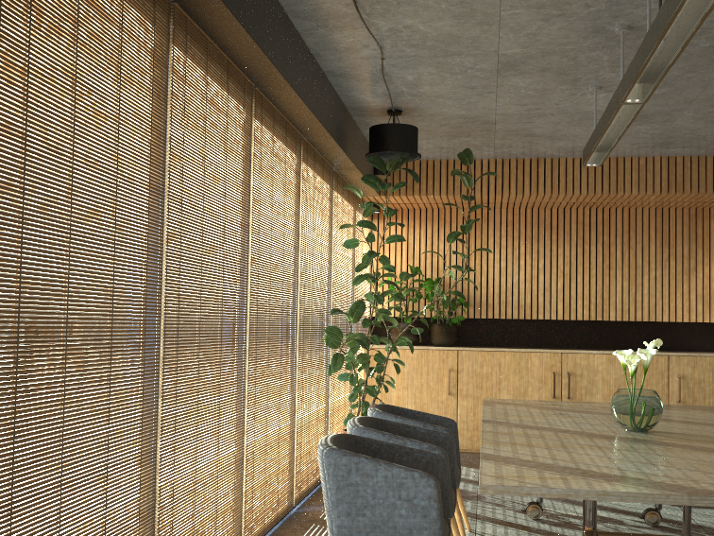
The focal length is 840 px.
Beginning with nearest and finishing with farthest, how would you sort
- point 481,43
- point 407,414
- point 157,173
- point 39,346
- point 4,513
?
point 4,513 → point 39,346 → point 157,173 → point 481,43 → point 407,414

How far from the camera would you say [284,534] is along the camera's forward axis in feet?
19.7

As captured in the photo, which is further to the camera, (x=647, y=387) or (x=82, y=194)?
(x=647, y=387)

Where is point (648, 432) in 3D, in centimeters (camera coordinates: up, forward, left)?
(-96, 490, -170)

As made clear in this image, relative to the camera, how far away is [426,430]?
543 centimetres

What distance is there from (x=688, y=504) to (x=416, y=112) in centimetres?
531

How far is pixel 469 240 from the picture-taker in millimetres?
11160

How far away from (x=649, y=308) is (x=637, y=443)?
21.7 ft

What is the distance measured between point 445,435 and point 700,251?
6.42 m

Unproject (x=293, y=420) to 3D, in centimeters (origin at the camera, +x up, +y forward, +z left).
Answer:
(-122, 669, 51)

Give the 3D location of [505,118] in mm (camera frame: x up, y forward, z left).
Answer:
(1410, 7974, -1405)

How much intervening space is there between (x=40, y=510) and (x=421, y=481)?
5.71 feet

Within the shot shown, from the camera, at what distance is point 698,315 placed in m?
10.5

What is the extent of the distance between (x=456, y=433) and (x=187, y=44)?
3.51 meters

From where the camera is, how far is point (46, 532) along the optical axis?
291 cm

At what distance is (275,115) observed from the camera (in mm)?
6061

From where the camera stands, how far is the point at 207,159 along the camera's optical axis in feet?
15.1

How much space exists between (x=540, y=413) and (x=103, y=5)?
157 inches

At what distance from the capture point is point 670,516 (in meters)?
6.90

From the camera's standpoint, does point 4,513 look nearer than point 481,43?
Yes

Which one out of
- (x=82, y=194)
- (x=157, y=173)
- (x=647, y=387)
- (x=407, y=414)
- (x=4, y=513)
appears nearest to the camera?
(x=4, y=513)

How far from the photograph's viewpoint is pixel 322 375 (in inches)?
311
